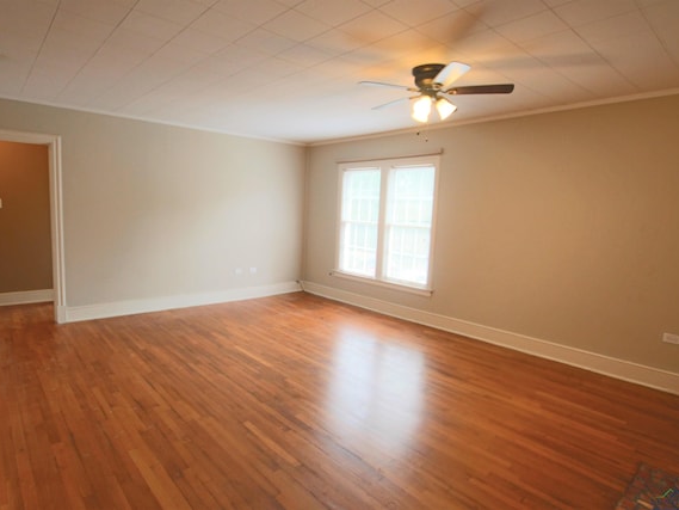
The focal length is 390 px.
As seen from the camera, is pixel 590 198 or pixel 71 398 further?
pixel 590 198

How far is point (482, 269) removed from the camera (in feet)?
15.9

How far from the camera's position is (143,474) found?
7.16 ft

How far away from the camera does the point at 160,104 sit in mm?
4419

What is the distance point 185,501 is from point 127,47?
298 cm

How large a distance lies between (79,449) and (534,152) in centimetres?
486

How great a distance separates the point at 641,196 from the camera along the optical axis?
12.4 feet

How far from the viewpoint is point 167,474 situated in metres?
2.19

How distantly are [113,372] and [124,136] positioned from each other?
10.4 feet

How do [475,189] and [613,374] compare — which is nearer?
[613,374]

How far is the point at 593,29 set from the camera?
2.38 meters

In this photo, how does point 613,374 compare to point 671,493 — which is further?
point 613,374

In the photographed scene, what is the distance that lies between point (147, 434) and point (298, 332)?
2410 millimetres

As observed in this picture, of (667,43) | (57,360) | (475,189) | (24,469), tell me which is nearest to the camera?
(24,469)

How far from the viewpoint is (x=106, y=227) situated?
16.5ft

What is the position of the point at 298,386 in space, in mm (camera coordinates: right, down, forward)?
(-357, 1141, 3379)

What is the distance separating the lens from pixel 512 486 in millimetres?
2281

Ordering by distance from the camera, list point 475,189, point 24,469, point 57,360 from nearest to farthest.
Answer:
1. point 24,469
2. point 57,360
3. point 475,189

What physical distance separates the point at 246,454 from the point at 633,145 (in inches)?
169

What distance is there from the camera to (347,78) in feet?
10.9

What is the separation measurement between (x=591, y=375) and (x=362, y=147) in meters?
4.16

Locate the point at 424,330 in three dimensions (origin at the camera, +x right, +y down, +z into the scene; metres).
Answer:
(1.11, 0.99, 5.18)

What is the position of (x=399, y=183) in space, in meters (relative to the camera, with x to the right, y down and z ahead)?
(0.86, -1.04, 5.69)
